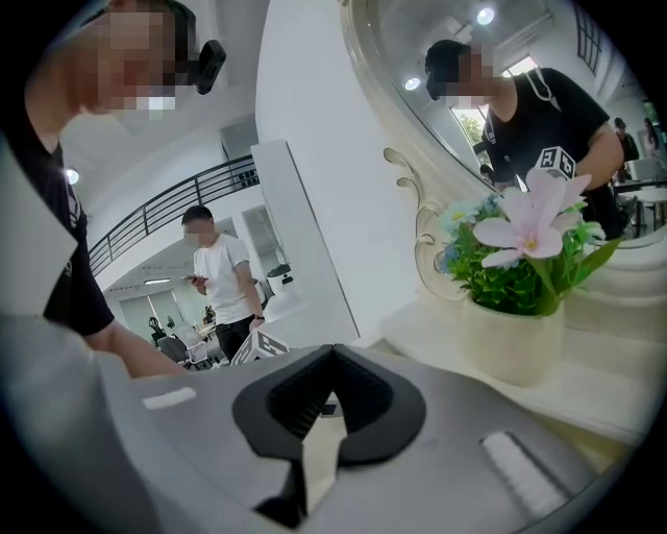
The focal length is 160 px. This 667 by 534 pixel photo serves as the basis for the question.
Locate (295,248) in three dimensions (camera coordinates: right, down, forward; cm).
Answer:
(-24.5, -11.8, 99.1)

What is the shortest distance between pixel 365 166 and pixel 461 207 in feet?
1.123

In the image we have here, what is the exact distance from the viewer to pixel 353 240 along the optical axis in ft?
2.072

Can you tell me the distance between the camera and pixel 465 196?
0.156m

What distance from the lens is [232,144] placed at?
2.995m

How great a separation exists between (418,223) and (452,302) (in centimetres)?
16.1

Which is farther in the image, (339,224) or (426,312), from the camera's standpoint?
(339,224)

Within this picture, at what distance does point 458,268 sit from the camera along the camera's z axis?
0.511 ft

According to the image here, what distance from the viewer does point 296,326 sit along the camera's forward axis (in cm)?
101.4

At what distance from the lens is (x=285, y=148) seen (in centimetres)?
94.4

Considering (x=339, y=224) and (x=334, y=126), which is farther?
(x=339, y=224)

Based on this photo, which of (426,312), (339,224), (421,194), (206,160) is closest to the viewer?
(421,194)

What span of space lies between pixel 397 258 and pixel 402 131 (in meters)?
0.293

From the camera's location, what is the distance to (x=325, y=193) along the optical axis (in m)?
0.708

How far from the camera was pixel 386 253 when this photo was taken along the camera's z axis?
45.0cm

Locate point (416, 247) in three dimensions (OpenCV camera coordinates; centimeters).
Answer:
(16.5, -3.9, 29.0)

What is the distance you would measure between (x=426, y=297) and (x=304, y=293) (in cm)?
81.6
